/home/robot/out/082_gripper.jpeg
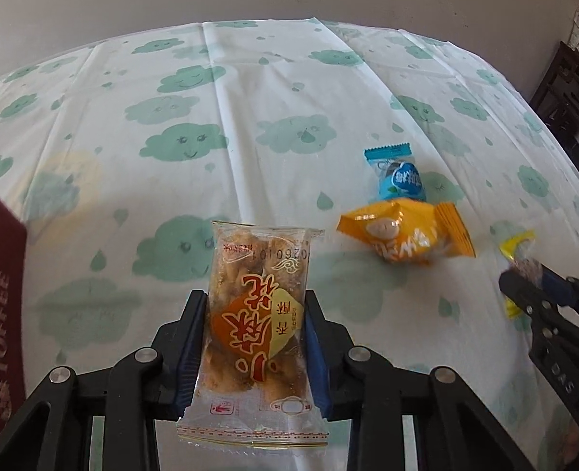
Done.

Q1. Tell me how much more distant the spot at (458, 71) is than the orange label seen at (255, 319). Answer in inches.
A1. 10.4in

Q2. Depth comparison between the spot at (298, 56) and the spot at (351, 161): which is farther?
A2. The spot at (298, 56)

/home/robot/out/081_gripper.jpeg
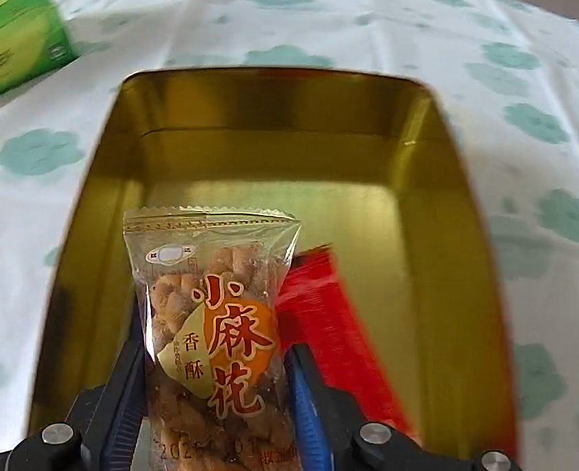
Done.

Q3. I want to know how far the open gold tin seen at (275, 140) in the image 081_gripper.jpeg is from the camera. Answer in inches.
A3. 10.0in

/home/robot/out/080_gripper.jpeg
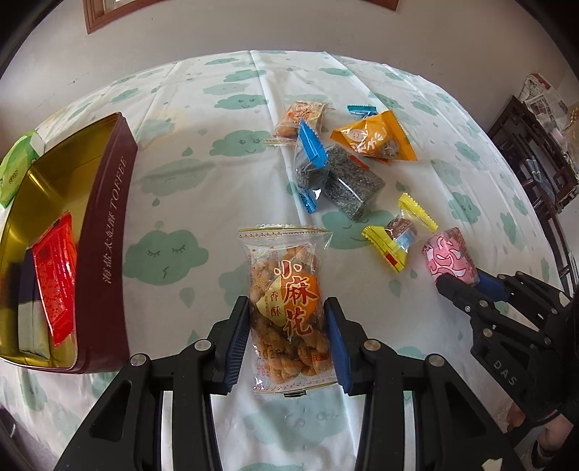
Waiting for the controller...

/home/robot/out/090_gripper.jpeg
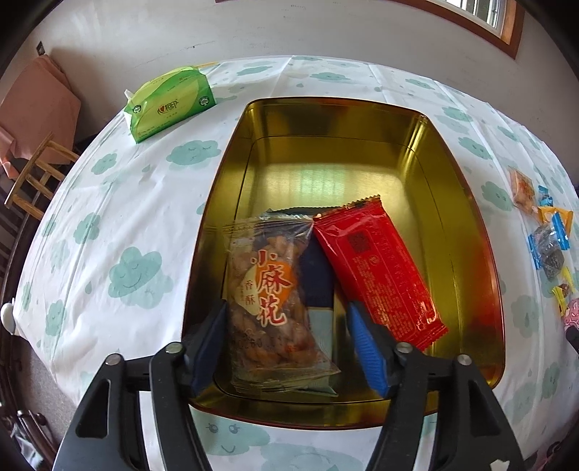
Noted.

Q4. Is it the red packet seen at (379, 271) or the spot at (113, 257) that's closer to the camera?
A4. The red packet seen at (379, 271)

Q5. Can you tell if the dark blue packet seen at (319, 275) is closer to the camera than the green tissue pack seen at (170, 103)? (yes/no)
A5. Yes

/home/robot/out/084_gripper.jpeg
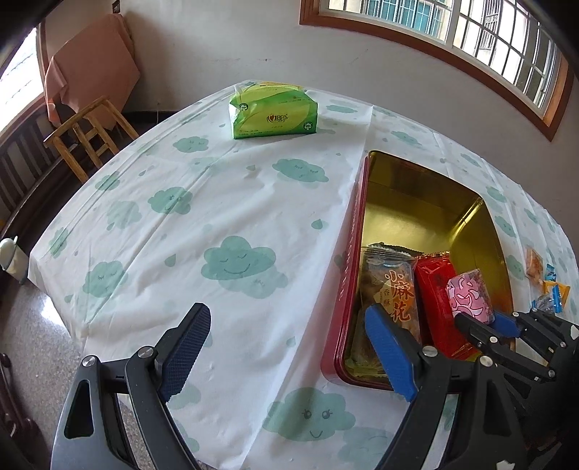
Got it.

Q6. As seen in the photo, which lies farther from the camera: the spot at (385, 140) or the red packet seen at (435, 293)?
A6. The spot at (385, 140)

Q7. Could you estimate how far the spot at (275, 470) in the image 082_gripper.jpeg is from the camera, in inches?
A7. 4.3in

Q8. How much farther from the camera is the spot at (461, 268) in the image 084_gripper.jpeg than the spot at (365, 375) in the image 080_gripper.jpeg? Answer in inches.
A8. 5.6in

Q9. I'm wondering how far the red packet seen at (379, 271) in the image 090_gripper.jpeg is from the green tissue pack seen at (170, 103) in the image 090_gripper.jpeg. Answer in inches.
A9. 12.6in

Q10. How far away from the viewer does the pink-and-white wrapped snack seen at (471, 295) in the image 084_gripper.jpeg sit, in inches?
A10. 5.4in

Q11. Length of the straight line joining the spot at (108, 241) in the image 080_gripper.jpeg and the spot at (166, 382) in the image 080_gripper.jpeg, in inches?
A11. 4.7in

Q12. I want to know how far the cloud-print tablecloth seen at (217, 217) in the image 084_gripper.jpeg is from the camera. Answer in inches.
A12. 8.8in

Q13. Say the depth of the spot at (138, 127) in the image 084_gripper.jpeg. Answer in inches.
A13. 62.1in

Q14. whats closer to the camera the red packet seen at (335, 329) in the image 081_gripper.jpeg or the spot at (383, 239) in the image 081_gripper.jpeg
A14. The red packet seen at (335, 329) in the image 081_gripper.jpeg

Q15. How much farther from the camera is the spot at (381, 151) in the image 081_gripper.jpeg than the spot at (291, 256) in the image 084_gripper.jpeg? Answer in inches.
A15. 2.2in

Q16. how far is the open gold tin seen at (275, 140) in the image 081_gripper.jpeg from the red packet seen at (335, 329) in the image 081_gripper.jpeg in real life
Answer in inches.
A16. 5.2in

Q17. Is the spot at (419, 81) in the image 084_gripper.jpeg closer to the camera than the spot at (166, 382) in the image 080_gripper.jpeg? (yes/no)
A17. No

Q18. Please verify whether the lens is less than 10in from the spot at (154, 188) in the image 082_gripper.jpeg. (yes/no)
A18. Yes

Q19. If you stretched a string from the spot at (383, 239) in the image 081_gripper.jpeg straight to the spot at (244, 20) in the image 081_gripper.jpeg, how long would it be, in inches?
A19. 9.4in

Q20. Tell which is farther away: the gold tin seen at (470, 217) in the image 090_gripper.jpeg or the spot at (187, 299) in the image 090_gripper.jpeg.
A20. The gold tin seen at (470, 217) in the image 090_gripper.jpeg

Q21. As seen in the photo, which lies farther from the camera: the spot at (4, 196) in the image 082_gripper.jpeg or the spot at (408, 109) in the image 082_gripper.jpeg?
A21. The spot at (408, 109) in the image 082_gripper.jpeg

